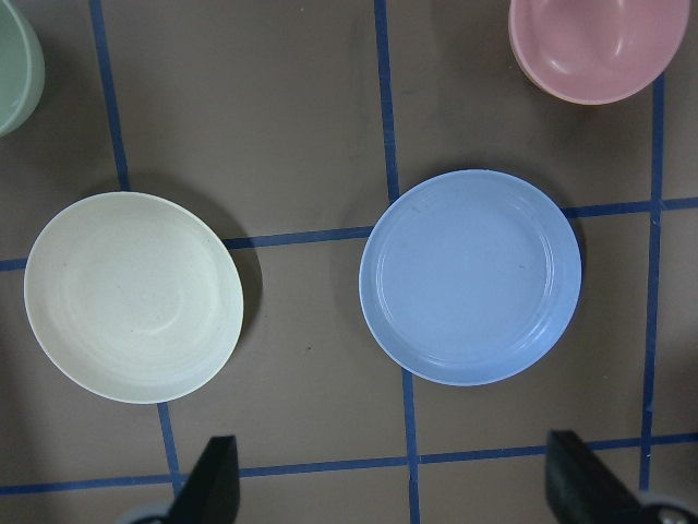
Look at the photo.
the blue plate at (471, 272) observed depth ... 47.9 centimeters
the pink plate at (590, 51) observed depth ... 43.3 centimeters
the blue plate at (471, 272) breadth ... 20.2 centimeters
